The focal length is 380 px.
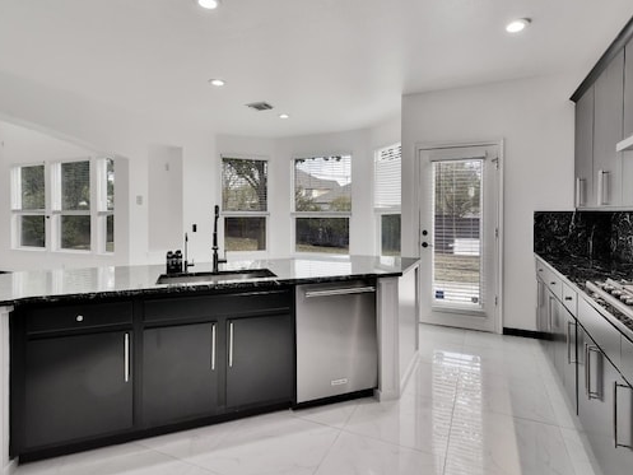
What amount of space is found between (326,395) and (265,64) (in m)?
2.94

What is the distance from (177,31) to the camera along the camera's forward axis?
294 cm

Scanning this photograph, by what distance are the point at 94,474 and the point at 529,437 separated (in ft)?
7.79

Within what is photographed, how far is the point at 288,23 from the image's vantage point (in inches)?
110

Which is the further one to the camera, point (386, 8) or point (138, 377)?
point (386, 8)

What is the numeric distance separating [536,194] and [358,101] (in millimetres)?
2297

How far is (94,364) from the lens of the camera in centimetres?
209

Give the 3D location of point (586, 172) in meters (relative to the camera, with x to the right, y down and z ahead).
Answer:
(2.42, -0.59, 3.38)

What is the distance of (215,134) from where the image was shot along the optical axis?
21.2 ft

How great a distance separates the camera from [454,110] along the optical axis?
4246 mm

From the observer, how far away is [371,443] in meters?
2.20

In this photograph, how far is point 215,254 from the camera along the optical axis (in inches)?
116

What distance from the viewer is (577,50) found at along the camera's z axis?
3.23m

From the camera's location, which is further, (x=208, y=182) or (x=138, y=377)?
(x=208, y=182)

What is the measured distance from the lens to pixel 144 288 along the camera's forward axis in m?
2.15

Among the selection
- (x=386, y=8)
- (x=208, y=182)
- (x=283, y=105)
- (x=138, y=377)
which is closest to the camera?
(x=138, y=377)

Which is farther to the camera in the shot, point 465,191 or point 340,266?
point 465,191

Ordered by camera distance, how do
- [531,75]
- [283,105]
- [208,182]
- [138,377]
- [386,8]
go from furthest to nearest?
1. [208,182]
2. [283,105]
3. [531,75]
4. [386,8]
5. [138,377]

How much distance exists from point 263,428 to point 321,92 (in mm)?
3514

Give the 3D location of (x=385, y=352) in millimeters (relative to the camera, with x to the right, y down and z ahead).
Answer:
(488, 810, 2716)

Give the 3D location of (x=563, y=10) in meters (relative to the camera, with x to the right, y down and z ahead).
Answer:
(1.72, -1.58, 2.60)

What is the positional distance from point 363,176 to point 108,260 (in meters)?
4.39

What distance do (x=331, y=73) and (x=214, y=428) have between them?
326 cm
